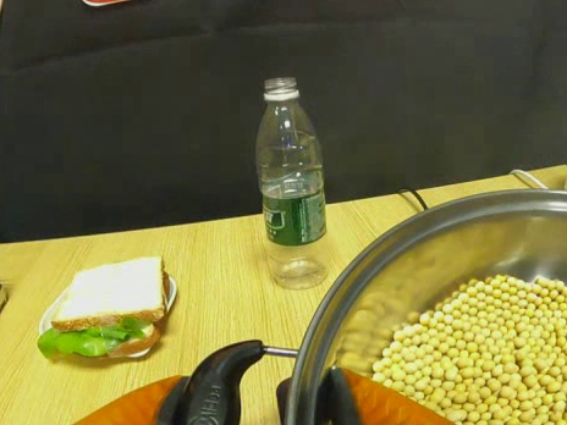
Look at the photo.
gripper opening for the bottle at pixel (288, 156) = 54 mm.
range the bottle at pixel (288, 156) to the black handle at pixel (213, 404) = 244 mm.
the bottle at pixel (288, 156) or the black handle at pixel (213, 404) farther away = The bottle.
